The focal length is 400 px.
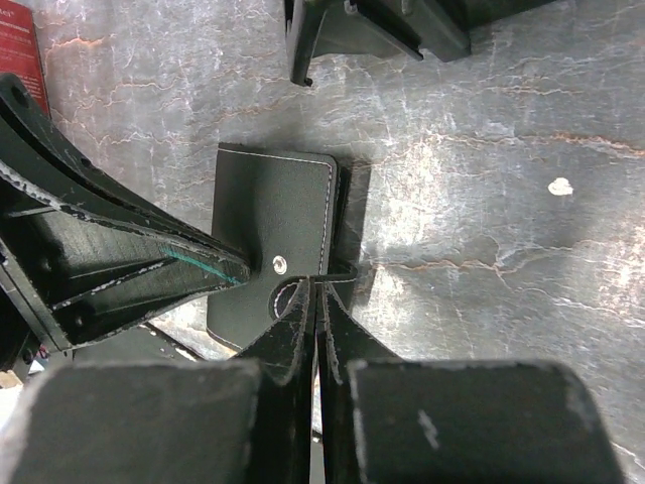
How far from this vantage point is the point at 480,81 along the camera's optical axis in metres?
0.144

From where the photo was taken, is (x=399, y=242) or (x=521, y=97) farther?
(x=399, y=242)

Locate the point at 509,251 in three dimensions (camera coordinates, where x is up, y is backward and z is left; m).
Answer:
(-0.003, -0.147, -0.071)

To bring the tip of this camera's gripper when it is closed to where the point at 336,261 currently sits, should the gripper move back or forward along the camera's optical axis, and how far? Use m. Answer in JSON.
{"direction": "forward", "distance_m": 0.038}

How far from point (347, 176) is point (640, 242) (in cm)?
10.9

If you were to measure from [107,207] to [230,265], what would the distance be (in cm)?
5.7

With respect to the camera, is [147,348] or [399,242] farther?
[147,348]

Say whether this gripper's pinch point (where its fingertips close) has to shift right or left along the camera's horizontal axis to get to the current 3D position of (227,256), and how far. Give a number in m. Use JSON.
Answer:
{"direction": "left", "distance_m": 0.040}

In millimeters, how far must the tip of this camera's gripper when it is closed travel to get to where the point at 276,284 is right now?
38

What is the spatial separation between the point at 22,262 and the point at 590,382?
0.206 m

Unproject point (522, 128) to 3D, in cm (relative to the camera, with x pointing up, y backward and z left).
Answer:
(4.1, -13.9, -7.1)

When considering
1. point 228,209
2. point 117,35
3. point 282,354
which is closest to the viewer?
point 282,354

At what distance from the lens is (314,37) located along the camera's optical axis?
11.1 centimetres

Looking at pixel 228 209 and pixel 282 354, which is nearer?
pixel 282 354

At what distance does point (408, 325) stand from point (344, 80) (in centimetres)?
11.1

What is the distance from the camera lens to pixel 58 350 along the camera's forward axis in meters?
0.161

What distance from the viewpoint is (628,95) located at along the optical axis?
12.2 cm

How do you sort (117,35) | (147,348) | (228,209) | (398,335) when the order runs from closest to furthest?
1. (398,335)
2. (228,209)
3. (117,35)
4. (147,348)

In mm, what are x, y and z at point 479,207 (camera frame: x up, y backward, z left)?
(14, -150, -60)

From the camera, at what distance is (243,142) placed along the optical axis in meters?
0.209

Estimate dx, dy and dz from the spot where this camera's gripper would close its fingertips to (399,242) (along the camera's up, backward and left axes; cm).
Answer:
(1.8, -2.0, -3.6)

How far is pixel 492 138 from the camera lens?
0.145 metres

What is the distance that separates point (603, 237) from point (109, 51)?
0.296 m

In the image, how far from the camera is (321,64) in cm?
17.7

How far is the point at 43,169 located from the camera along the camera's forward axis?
135mm

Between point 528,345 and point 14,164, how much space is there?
18.8 cm

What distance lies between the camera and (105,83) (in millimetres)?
267
